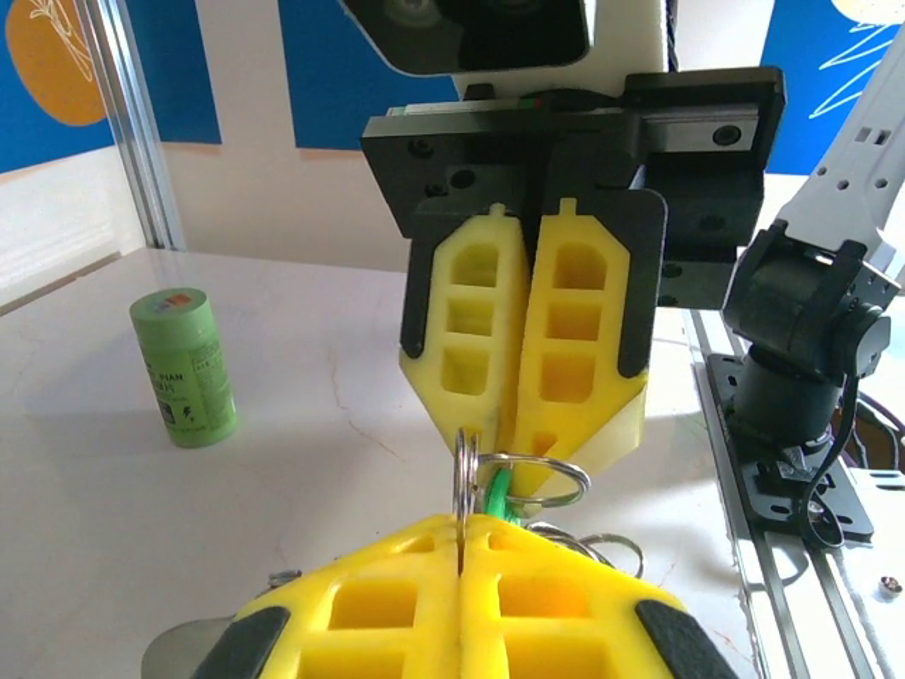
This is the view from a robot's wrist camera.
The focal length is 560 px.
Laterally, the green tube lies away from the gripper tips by 18.4 cm left.
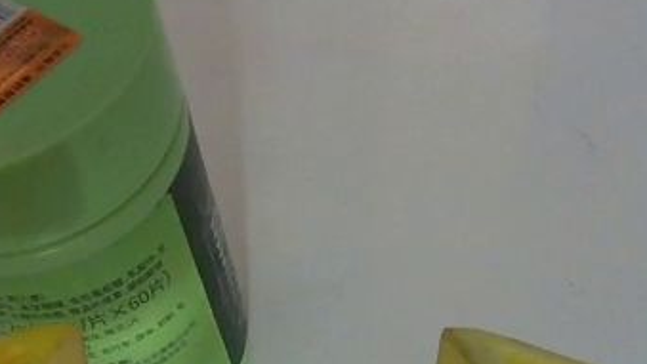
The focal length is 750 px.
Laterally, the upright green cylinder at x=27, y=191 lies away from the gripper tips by 3.0 cm left.
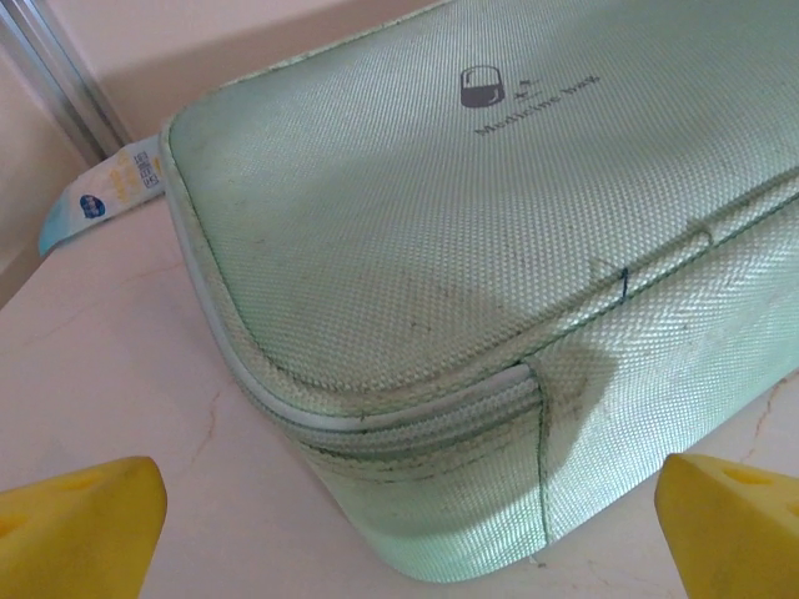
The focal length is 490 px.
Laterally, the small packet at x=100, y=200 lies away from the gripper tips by 23.2 cm left.
